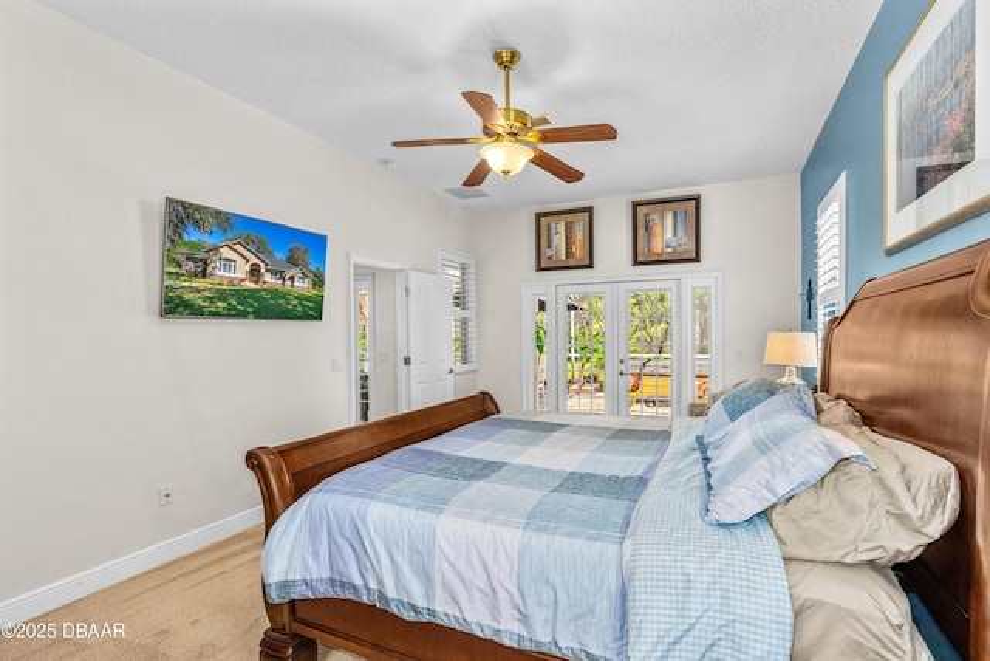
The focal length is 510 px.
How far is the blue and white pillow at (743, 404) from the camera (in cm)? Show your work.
Endpoints: (701, 434), (782, 383)
Actual span: about 43.2 cm
Span in the image = sqrt((782 - 701)^2 + (434 - 383)^2) = 96 px
Depth = focal length * actual span / span in the image = 510 * 43.2 / 96 = 229.5 cm
